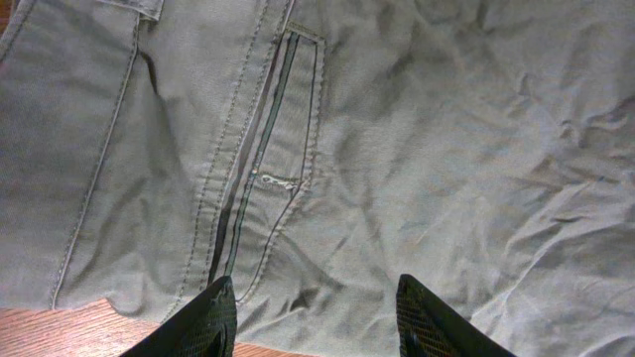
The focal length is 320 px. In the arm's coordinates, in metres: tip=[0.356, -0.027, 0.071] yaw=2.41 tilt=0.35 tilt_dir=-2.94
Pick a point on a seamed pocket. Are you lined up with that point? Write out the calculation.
Seamed pocket: pixel (273, 170)
Spot straight below the gripper: (285, 218)
Offset right in the picture ≈ -0.006 m
Offset up in the picture ≈ 0.026 m
Picture right, in the arm's axes = (cos(yaw), sin(yaw)) = (cos(2.41), sin(2.41)) = (-0.744, 0.668)
Picture up, in the arm's axes = (-sin(yaw), cos(yaw)) = (-0.668, -0.744)
Move = offset right × picture right + offset up × picture up = -0.006 × (-0.744, 0.668) + 0.026 × (-0.668, -0.744) = (-0.013, -0.023) m
Target = tip + move = (0.356, -0.027) + (-0.013, -0.023) = (0.343, -0.050) m
Length of the move = √((-0.013)² + (-0.023)²) = 0.026 m
Lined up (within 0.02 m)? 0.026 ≥ 0.02, so no
